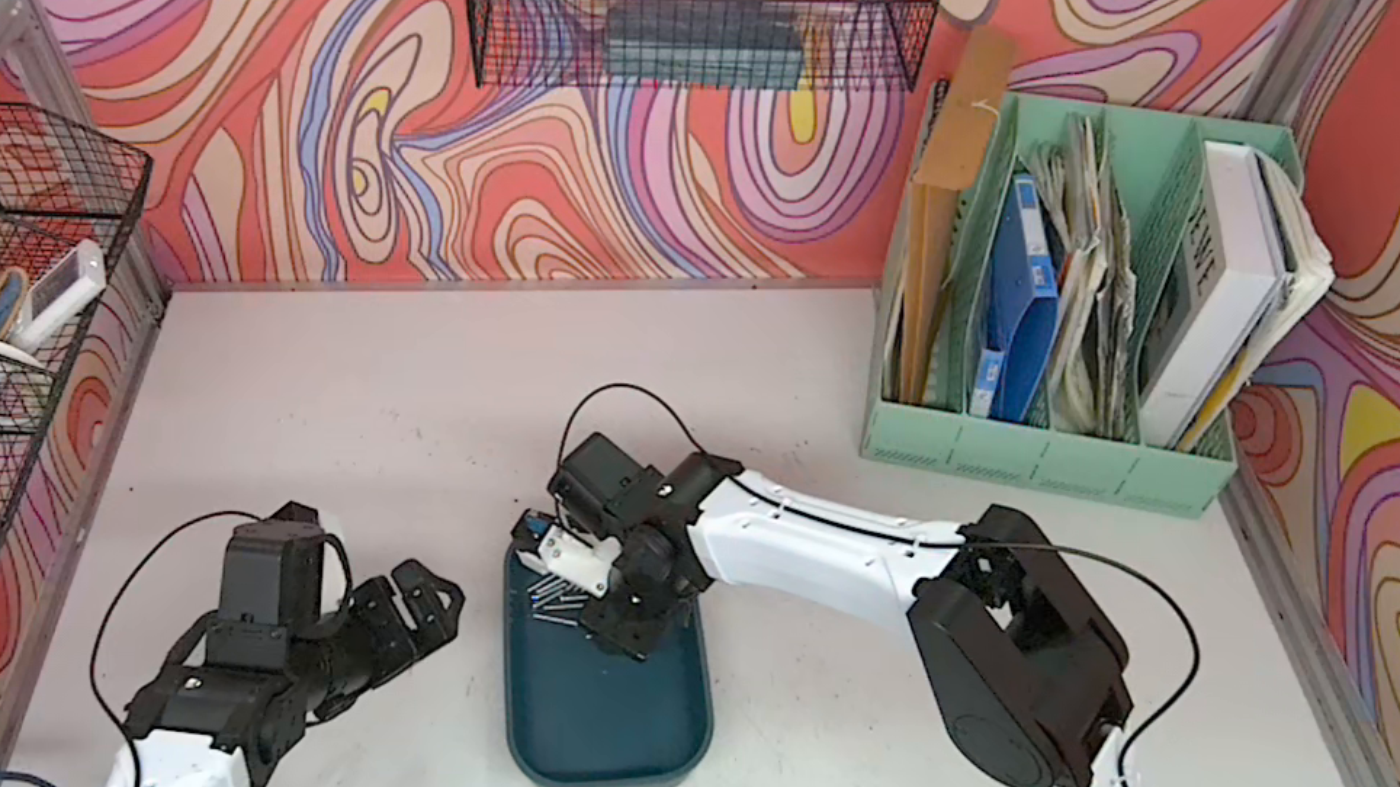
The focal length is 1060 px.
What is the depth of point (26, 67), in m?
1.00
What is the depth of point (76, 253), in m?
0.78
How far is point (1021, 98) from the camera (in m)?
1.04
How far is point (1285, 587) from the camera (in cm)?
102.7
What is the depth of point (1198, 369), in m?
0.95
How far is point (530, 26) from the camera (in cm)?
102.7
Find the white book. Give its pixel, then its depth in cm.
(1258, 254), 88.4 cm
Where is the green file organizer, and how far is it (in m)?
(1033, 296), 0.918 m
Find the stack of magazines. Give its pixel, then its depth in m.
(1097, 341), 0.950 m
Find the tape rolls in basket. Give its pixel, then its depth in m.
(12, 312), 0.769 m
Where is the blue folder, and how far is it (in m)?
(1030, 298), 0.918 m
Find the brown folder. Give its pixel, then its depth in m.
(965, 128), 0.879 m
